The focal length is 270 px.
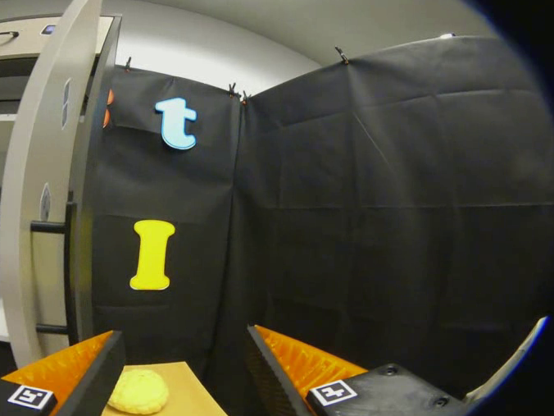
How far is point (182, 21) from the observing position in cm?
173.6

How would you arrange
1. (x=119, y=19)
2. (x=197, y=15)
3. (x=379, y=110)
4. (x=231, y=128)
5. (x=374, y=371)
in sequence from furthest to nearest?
(x=197, y=15) > (x=231, y=128) > (x=379, y=110) > (x=119, y=19) > (x=374, y=371)

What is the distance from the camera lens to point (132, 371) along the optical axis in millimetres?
535

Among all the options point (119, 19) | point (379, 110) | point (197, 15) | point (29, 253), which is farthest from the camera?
point (197, 15)

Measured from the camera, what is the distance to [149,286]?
0.999 metres

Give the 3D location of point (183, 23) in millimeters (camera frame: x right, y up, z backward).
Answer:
(-625, 1916, -1747)

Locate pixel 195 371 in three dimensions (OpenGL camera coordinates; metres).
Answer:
(-0.347, -0.991, -1.115)

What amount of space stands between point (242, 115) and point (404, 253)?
1152 millimetres

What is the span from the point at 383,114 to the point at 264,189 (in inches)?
24.99

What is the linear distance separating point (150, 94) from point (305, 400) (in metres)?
1.350

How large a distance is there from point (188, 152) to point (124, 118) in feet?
1.155

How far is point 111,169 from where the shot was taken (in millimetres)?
910

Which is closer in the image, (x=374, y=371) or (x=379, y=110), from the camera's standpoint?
(x=374, y=371)

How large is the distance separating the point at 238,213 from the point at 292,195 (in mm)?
335

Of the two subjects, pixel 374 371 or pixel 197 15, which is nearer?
pixel 374 371

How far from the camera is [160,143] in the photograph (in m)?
1.071

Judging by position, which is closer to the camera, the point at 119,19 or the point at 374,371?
the point at 374,371

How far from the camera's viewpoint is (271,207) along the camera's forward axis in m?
1.132

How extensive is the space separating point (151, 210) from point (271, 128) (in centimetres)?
70.8

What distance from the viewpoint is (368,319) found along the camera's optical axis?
2.445 ft

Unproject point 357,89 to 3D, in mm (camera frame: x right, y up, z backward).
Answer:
(357, 501, -914)

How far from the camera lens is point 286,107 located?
1.174 meters

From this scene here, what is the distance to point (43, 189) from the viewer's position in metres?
0.156
